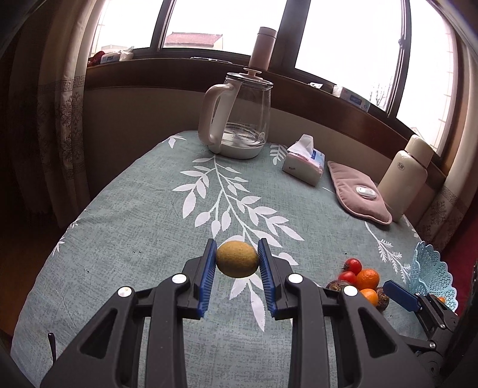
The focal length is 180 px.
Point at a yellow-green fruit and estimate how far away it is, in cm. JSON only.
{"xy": [237, 259], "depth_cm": 11.1}
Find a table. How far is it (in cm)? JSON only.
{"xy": [125, 227], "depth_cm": 19.7}
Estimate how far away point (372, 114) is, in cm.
58.0
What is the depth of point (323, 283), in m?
0.204
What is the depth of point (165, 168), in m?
0.306
